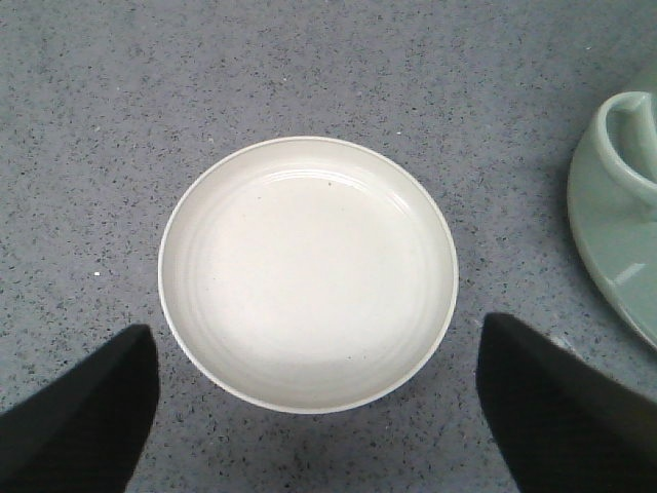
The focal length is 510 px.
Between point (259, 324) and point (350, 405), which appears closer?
point (350, 405)

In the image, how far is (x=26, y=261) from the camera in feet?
1.160

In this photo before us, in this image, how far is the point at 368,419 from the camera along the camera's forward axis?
312 millimetres

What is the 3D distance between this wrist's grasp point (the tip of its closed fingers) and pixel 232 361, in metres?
0.204

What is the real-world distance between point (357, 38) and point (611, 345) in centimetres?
32.4

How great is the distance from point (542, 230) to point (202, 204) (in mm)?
250

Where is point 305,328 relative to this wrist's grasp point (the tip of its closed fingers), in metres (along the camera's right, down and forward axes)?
(-0.007, 0.036, 0.209)

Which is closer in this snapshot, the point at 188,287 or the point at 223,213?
the point at 188,287

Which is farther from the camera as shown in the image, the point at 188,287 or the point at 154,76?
the point at 154,76

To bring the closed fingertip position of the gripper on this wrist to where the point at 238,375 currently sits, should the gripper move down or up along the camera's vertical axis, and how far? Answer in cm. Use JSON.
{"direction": "down", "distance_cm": 5.9}

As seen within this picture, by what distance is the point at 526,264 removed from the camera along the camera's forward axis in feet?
1.211

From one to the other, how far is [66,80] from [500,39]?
0.388m

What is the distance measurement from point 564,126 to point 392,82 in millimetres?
148

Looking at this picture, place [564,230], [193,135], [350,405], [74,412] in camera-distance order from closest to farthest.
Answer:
[74,412] → [350,405] → [564,230] → [193,135]

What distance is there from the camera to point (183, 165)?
0.395 metres

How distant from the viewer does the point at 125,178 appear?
38.9 cm

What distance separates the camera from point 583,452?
0.080 m

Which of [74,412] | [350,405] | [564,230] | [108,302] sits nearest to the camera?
[74,412]

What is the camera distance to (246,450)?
302mm

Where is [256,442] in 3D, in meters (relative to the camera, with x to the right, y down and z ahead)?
(-0.036, 0.128, 0.304)

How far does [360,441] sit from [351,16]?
37.3 centimetres

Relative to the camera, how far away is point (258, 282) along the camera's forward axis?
342 mm

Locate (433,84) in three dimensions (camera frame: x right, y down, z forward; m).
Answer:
(0.103, -0.123, 0.450)

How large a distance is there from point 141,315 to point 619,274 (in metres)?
0.302

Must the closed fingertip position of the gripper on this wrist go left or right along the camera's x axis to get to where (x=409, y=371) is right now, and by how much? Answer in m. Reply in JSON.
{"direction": "right", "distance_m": 0.055}

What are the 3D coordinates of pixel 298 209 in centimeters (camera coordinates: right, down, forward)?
(-1.3, -1.2, 37.0)

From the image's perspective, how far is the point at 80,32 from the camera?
0.461m
